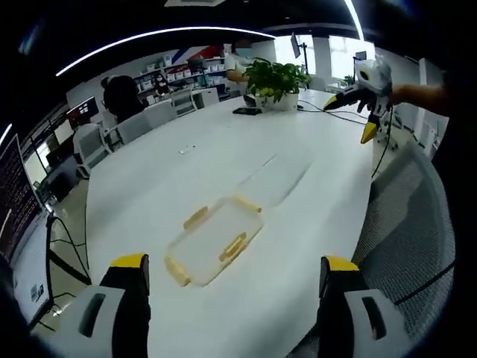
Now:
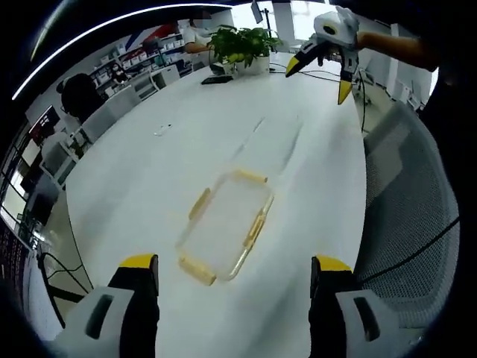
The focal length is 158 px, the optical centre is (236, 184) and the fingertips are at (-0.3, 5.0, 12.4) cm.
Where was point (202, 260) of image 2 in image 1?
[183, 264]
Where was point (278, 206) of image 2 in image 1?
[265, 235]
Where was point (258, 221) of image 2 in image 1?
[238, 242]
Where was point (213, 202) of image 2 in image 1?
[209, 220]
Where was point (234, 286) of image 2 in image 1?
[205, 292]
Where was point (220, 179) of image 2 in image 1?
[219, 202]
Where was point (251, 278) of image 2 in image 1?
[220, 290]
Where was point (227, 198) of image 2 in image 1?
[221, 219]
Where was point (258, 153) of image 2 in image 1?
[261, 185]
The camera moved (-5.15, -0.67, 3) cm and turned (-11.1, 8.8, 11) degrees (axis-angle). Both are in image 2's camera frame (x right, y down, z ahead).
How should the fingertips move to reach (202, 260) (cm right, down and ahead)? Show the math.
Match in image 1: (183, 264)
Lens distortion: noticeable, but triangulation still works here
Without the rotation = (183, 264) rotated by (11.1, -8.8, -11) degrees = (174, 242)
Parallax in x = 174 - 202 = -28 px
Pixels from centre = 174 - 236 = -62 px
Depth = (focal length × move right - pixels from centre × move ahead) / parallax = (158 × (-5.15) - (-62) × 3) / (-28) = (-813.7 - (-186)) / (-28) = -627.7 / (-28) = 22.4 cm
Right of the camera ≈ -5.4 cm
Down from the camera ≈ 11.9 cm
From the fingertips = (right, down, depth) - fingertips = (-5.4, 11.9, 22.4) - (-0.3, 5.0, 12.4) = (-5.1, 6.9, 10.0) cm
Would closing now pinch that exact spot? no
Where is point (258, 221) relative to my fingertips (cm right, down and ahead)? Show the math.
Match in image 1: (238, 242)
Lens distortion: small
Without the rotation = (238, 242) rotated by (11.1, -8.8, -11) degrees = (222, 210)
Parallax in x = 222 - 258 = -36 px
Pixels from centre = 222 - 236 = -14 px
Depth = (focal length × move right - pixels from centre × move ahead) / parallax = (158 × (-5.15) - (-14) × 3) / (-36) = (-813.7 - (-42)) / (-36) = -771.7 / (-36) = 21.4 cm
Right of the camera = (x - centre x) × depth / focal length = (258 - 236) × 21.4 / 158 = 3.0 cm
Down from the camera = (y - centre y) × depth / focal length = (221 - 184) × 21.4 / 158 = 5.0 cm
From the fingertips = (right, down, depth) - fingertips = (3.0, 5.0, 21.4) - (-0.3, 5.0, 12.4) = (3.3, 0.0, 9.0) cm
Would closing now pinch that exact spot? no
